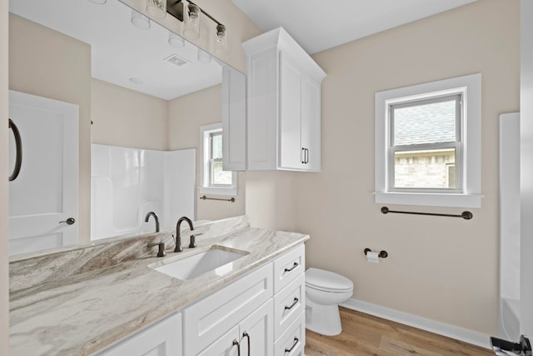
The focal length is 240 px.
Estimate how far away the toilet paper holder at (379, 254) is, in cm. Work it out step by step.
Opposite edges: (363, 251), (388, 254)
True size ~ 23.0 cm
Apparent size = sqrt((388 - 363)**2 + (254 - 251)**2) = 25 px
Distance = focal length * true size / apparent size = 240 * 23.0 / 25 = 220.8 cm
